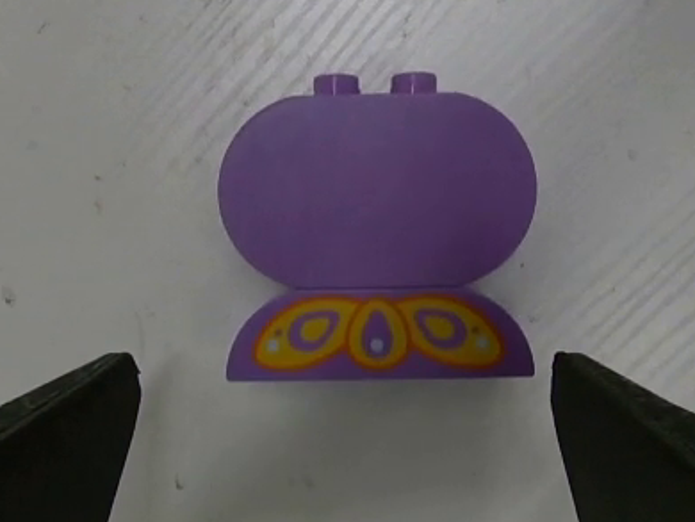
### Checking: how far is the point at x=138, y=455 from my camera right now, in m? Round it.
0.18 m.

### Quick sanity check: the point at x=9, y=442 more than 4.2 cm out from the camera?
Yes.

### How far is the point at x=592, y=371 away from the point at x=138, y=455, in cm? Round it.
12 cm.

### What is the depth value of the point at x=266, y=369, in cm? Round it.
14 cm.

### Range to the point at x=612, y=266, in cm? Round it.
17 cm.

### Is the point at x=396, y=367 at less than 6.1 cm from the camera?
No.

